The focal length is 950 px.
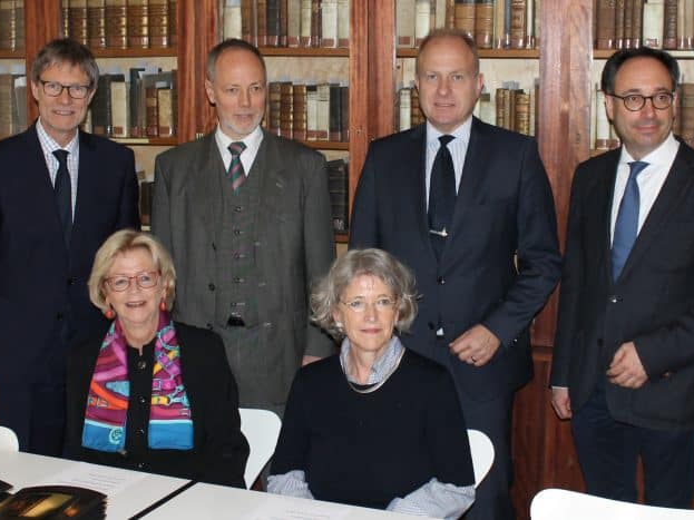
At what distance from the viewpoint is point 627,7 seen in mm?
3582

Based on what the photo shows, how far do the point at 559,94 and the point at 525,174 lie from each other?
651 millimetres

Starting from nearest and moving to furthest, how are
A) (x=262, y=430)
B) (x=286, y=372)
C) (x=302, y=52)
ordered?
(x=262, y=430) → (x=286, y=372) → (x=302, y=52)

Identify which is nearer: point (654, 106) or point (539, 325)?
point (654, 106)

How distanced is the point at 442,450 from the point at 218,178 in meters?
1.37

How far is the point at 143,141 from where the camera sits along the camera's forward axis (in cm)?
427

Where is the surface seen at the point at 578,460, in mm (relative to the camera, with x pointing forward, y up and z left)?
(3360, -712, -823)

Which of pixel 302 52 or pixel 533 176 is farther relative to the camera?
pixel 302 52

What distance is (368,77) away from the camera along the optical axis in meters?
3.85

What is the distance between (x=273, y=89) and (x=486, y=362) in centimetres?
161

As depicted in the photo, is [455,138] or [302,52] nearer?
[455,138]

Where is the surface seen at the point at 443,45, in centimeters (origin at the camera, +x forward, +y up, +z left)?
(310, 70, -32)

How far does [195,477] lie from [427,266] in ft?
3.40

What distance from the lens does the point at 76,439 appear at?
2.72 metres

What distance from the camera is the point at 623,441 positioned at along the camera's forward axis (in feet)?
10.1

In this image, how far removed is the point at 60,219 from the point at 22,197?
0.48ft

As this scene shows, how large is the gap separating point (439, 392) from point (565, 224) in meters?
1.48

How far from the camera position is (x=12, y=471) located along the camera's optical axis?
2352mm

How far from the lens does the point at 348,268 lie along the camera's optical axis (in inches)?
101

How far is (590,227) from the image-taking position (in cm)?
309

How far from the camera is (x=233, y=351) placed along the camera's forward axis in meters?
3.24

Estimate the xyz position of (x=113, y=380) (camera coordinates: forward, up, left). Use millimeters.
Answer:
(2738, -345, 671)

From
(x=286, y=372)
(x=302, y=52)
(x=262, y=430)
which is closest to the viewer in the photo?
(x=262, y=430)
